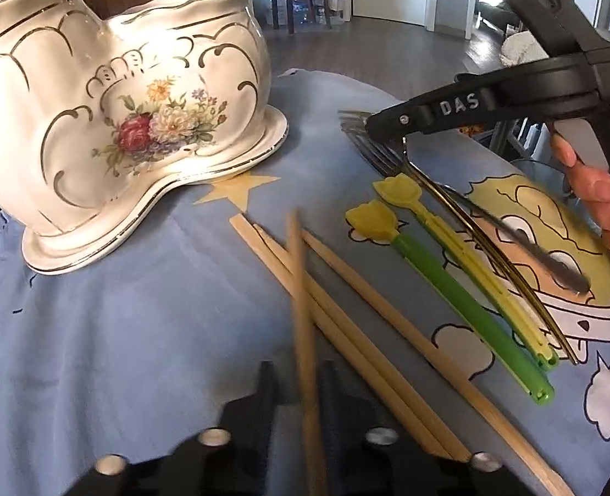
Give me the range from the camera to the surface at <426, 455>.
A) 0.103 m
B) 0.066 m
B
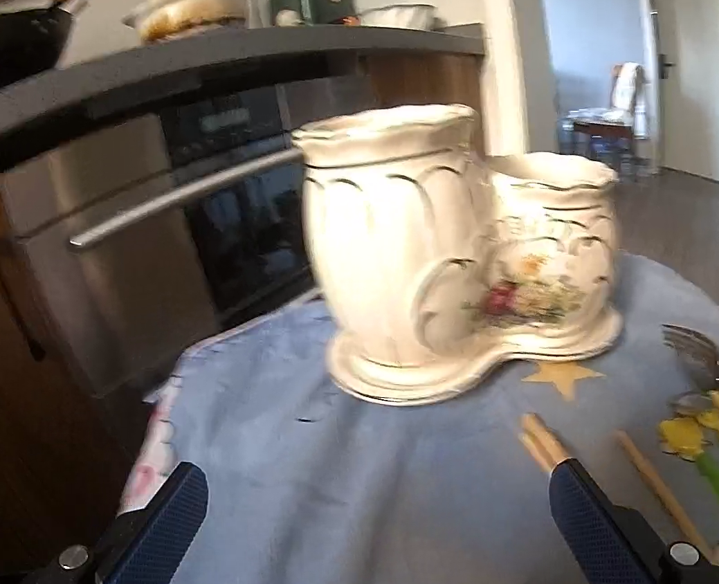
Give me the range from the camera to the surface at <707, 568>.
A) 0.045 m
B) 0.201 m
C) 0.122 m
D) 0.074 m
A
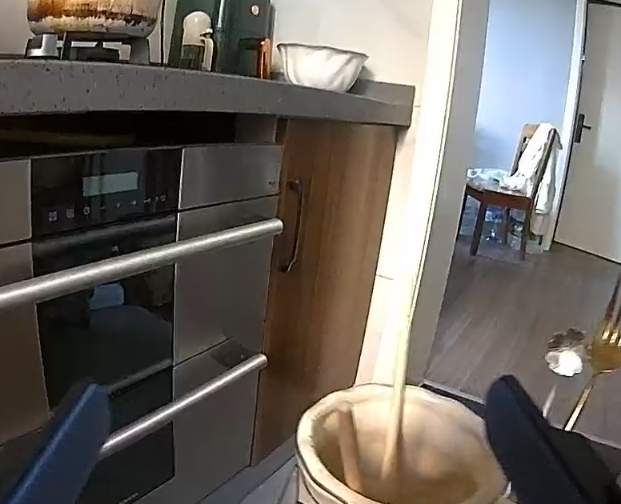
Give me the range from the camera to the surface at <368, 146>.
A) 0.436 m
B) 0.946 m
B
